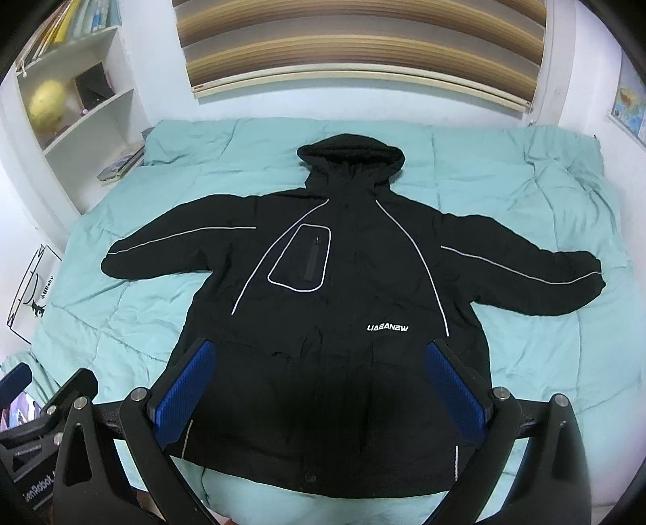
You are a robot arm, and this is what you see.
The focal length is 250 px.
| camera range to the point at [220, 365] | 13.9 in |
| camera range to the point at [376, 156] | 24.5 in |
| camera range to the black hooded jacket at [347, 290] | 17.8 in |
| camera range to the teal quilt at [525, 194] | 21.2 in |
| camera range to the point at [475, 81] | 23.3 in |
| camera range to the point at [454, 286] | 17.1 in |
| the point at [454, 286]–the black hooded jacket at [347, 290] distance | 8.3 in |
